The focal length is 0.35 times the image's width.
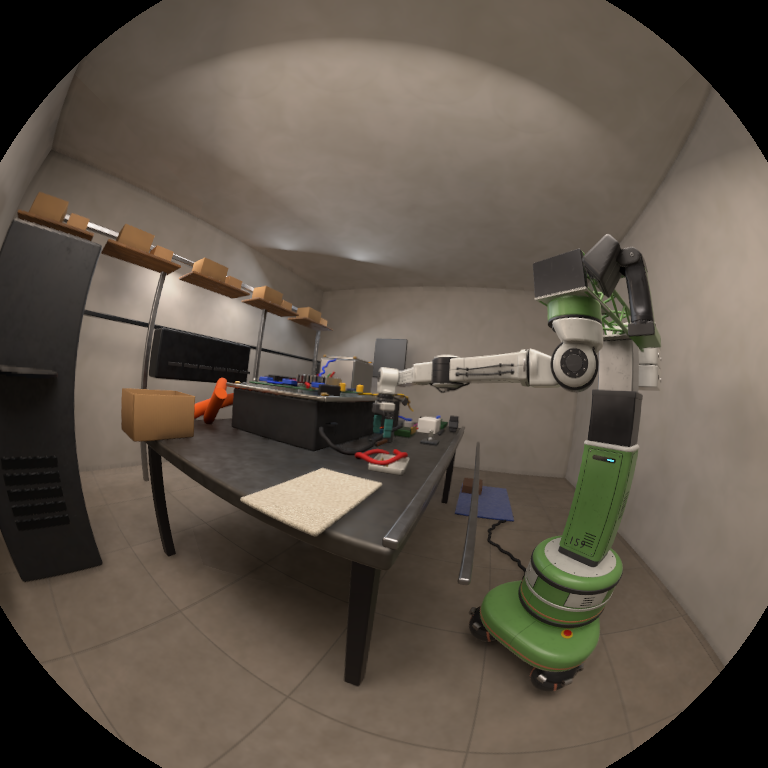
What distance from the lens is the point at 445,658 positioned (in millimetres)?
637

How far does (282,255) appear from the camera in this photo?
326.1 centimetres

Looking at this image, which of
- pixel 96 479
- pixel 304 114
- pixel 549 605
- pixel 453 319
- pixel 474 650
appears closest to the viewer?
pixel 549 605

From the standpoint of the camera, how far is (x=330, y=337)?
4.631 metres

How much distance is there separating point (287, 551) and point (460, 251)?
3.328 metres

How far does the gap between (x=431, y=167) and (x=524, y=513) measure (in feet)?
10.123

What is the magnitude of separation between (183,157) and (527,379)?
2.777 meters

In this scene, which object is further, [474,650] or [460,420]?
[460,420]

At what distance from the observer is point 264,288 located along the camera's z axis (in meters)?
2.624

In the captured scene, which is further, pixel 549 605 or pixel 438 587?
pixel 438 587

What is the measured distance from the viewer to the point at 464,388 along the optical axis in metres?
3.789

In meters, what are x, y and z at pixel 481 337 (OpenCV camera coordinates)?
(1.441, -0.687, 3.733)

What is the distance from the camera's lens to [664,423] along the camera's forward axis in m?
1.149

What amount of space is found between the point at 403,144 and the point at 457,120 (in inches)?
17.22

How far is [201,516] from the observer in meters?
1.431

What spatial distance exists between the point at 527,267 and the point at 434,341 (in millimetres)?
1767

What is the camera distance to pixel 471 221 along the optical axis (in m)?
2.176

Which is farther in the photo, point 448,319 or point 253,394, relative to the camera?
point 448,319

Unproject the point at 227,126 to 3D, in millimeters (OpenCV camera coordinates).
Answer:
(-1098, -1807, 1004)

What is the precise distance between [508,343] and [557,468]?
2005mm

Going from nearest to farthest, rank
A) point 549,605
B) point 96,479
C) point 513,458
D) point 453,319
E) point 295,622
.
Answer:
point 549,605 < point 295,622 < point 96,479 < point 513,458 < point 453,319

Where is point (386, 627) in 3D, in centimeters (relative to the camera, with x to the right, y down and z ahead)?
(1.1, 107.0, 83.0)

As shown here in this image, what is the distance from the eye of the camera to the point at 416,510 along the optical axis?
58.0 centimetres
